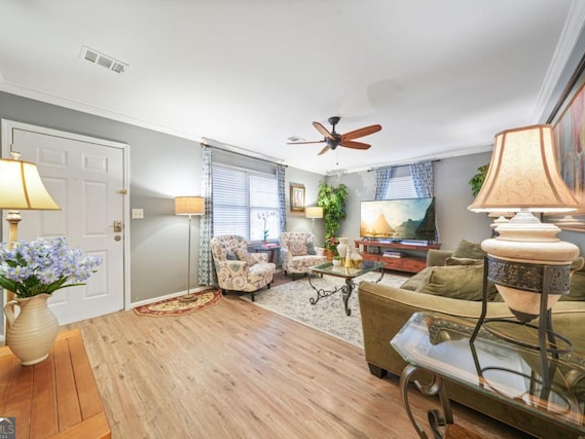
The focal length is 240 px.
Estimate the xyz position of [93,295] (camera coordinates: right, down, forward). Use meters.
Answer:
(-2.32, 0.88, 2.62)

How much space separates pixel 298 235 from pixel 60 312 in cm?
360

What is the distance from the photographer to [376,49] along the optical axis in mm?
1874

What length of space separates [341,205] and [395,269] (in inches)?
74.4

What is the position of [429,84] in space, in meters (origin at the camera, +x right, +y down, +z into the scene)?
(1.32, -1.31, 2.40)

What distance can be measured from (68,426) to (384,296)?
157 cm

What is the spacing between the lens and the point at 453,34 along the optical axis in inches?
69.4

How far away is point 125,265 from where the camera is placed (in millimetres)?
2855

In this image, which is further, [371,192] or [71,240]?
[371,192]

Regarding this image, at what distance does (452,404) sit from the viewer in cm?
154

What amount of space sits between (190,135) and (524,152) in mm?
3634

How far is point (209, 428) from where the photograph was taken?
1313mm

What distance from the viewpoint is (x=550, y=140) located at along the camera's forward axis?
875 millimetres

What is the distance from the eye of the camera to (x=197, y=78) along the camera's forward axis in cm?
214

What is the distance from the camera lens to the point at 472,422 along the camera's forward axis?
4.67 feet

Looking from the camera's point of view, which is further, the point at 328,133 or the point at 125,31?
the point at 328,133

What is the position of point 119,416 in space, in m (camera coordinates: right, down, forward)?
(-1.03, 1.17, 1.35)

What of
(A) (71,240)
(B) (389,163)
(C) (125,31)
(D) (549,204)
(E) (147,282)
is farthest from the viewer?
(B) (389,163)

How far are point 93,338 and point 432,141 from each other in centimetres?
523

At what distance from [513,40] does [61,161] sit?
420cm

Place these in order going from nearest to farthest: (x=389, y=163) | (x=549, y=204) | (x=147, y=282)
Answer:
(x=549, y=204), (x=147, y=282), (x=389, y=163)

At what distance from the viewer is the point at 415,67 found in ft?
6.94

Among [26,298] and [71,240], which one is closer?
[26,298]
